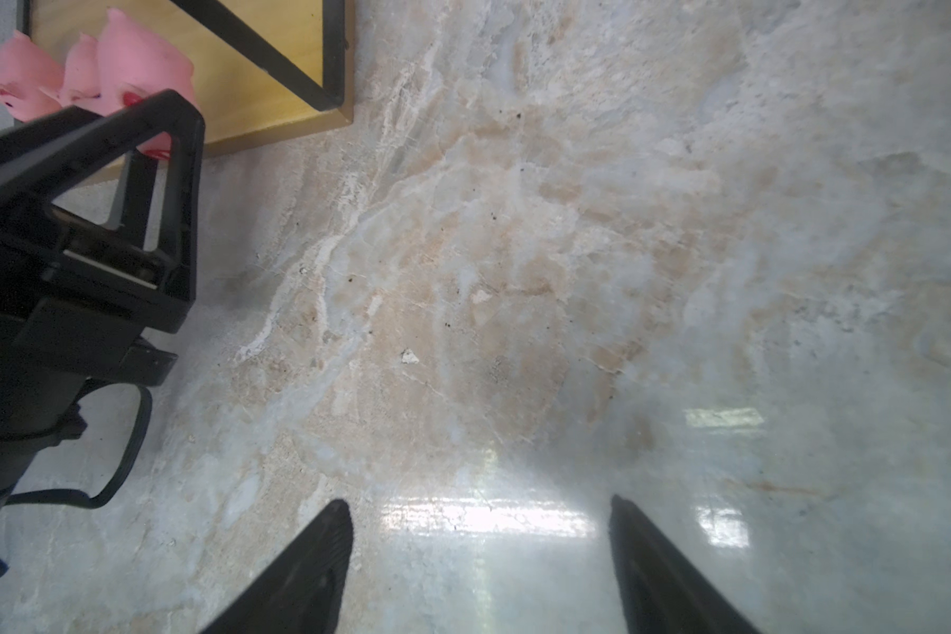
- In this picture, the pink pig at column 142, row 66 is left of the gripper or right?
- Left.
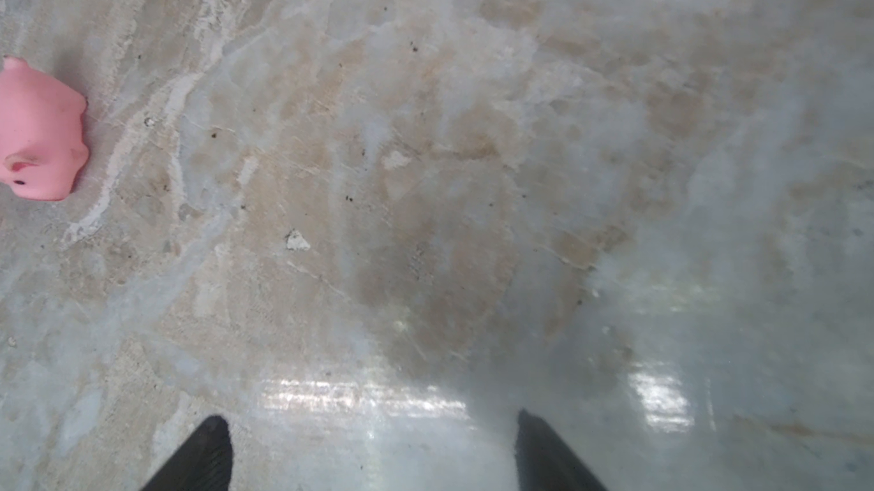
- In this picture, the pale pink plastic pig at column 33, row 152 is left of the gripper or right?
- Left.
